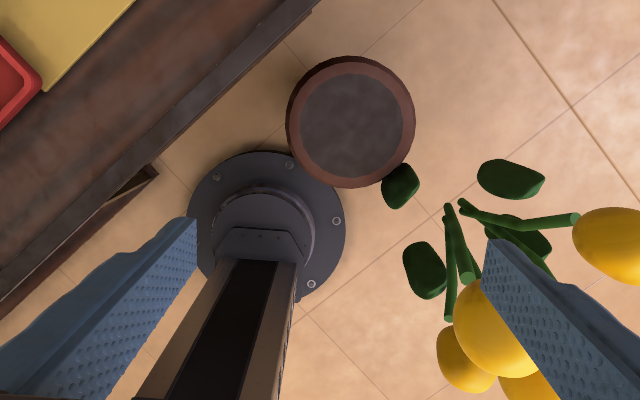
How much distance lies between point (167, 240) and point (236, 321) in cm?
81.4

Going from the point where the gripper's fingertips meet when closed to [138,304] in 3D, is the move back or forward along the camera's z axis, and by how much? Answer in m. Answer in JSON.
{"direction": "back", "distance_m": 0.066}

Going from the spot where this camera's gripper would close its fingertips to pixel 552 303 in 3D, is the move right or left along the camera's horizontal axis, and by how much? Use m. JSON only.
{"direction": "right", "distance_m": 0.064}

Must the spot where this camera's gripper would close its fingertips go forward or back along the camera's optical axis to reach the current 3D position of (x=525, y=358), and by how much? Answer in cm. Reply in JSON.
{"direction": "forward", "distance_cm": 20.4}

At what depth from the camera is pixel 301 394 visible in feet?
5.111

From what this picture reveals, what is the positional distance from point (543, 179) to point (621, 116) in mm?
663

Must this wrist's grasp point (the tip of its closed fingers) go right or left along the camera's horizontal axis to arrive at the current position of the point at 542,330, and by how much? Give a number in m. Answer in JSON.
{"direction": "right", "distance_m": 0.064}

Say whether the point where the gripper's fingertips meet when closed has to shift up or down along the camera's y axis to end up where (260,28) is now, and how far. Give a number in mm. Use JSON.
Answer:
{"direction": "up", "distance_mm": 194}

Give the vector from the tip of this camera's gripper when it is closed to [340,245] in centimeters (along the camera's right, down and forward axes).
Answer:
(5.2, 11.2, 116.9)

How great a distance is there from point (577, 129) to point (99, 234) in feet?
4.810

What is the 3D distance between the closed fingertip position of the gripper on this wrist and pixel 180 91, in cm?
34.0

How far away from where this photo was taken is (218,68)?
18.35 inches

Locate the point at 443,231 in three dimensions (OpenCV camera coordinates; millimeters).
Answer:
(378, 96, 1406)

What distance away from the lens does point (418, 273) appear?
3.322 feet

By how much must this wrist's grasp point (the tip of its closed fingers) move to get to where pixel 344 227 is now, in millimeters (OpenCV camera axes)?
(64, 58, 1155)

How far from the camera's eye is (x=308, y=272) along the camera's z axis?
1399 mm

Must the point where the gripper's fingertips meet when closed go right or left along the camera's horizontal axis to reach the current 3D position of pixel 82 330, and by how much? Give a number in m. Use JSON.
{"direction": "left", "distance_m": 0.067}

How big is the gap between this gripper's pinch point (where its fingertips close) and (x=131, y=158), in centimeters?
36.0

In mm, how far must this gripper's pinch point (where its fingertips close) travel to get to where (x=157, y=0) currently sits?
375

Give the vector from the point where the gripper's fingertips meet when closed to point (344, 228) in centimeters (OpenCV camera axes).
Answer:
(6.4, 6.1, 115.6)
